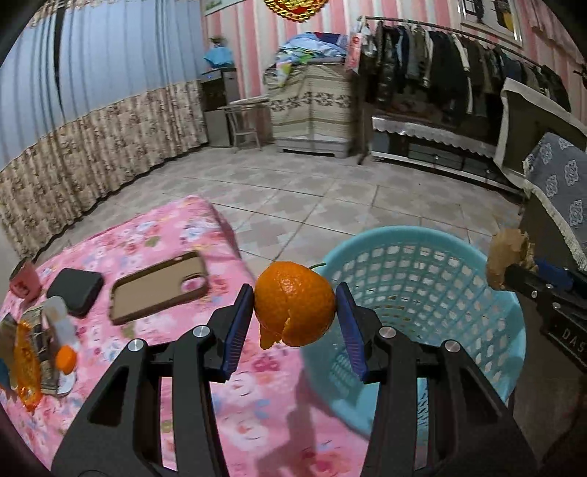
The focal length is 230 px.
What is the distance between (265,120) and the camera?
230.6cm

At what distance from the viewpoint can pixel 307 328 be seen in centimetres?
10.2

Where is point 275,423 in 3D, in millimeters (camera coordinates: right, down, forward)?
(-13, 143, 125)

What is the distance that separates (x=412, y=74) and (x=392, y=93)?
23.9 cm

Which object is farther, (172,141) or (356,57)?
(172,141)

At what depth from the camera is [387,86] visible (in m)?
1.30

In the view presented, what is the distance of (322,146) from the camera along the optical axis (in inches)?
75.66

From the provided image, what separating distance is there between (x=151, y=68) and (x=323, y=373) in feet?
9.61

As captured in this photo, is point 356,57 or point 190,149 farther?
point 190,149

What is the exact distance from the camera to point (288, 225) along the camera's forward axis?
45.32 inches

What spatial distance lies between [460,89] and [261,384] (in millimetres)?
1910

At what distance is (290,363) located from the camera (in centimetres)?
16.9

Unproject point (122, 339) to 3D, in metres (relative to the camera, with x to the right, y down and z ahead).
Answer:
(-0.192, 0.119, 0.180)

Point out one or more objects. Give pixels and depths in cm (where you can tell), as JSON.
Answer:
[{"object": "phone case", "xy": [158, 286], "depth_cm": 24.2}, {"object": "orange wrapper", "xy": [26, 367]}, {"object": "pink floral tablecloth", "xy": [154, 235], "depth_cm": 32.9}, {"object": "turquoise basket", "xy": [488, 323]}, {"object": "dark pouch", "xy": [75, 290]}]

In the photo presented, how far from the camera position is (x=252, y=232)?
112.6cm

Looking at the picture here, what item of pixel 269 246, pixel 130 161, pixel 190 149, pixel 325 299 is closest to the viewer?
pixel 325 299

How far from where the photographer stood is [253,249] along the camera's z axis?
1021 mm

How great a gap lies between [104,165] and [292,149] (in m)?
1.97
